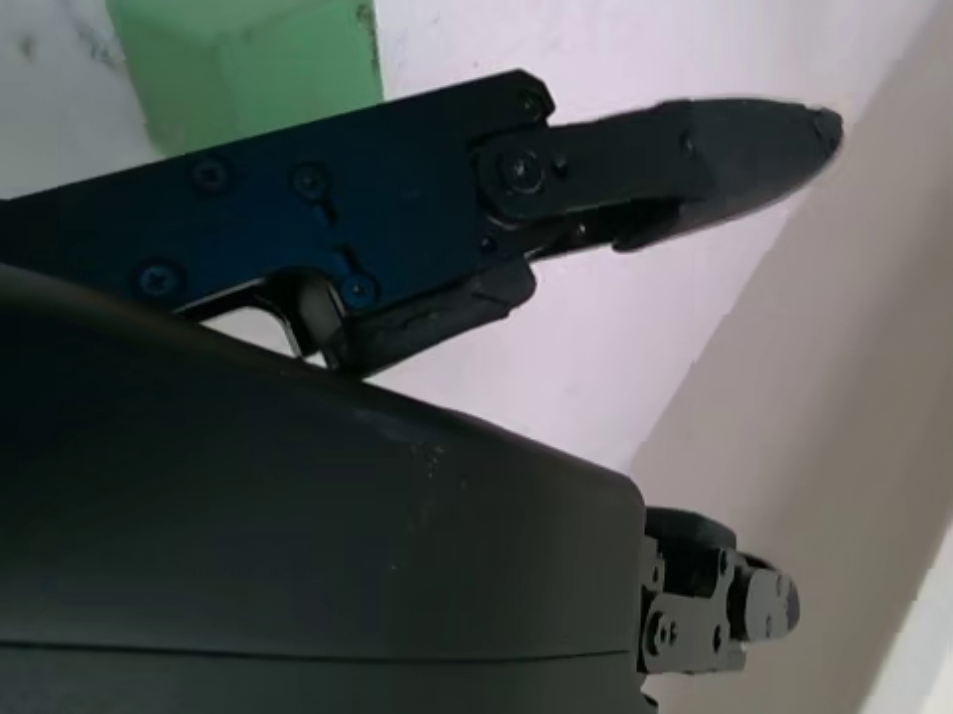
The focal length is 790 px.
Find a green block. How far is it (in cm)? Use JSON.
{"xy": [245, 44], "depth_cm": 18.8}
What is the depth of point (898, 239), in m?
1.059
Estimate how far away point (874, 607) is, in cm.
79.2
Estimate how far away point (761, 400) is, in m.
0.906
